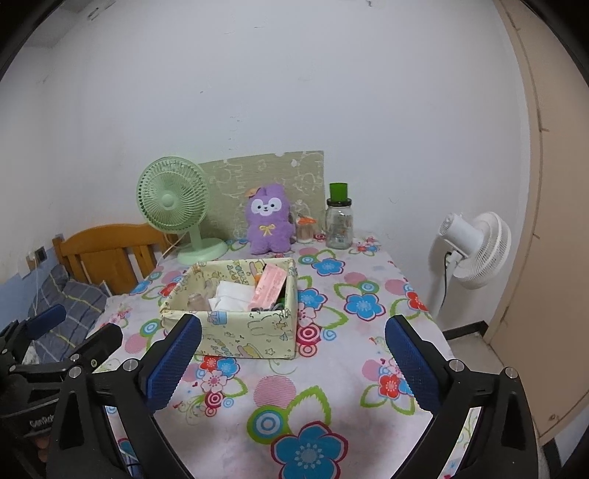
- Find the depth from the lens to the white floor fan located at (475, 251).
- 58.1 cm
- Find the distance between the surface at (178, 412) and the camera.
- 22.5 cm
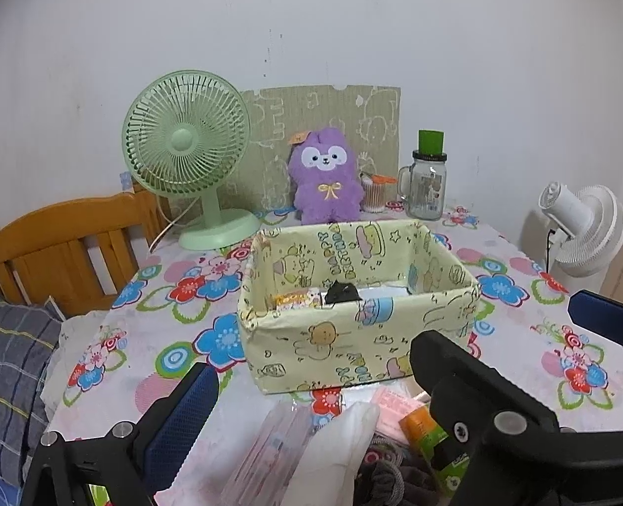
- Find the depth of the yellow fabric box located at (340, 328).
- 21.6 cm
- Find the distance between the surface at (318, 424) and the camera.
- 22.7 cm
